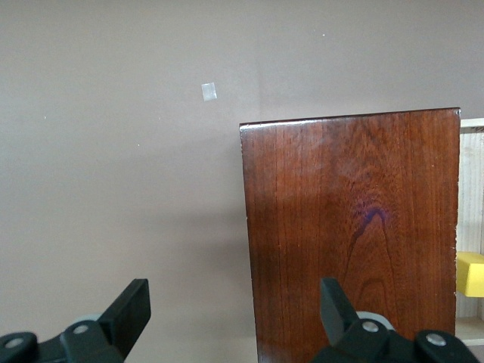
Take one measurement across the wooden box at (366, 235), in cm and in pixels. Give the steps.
True span ≈ 25.0 cm
Opposite edges: (249, 245), (455, 228)
Apparent span = √((455 - 249)² + (245 - 228)²) = 207 px
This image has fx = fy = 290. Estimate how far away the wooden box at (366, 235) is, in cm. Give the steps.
Depth = focal length · true span / apparent span = 290 · 25.0 / 207 = 35.0 cm
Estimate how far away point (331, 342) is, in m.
0.131
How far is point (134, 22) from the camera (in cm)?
52.5
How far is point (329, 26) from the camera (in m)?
0.521
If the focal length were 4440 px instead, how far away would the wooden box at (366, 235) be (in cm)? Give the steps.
Depth = focal length · true span / apparent span = 4440 · 25.0 / 207 = 536.2 cm
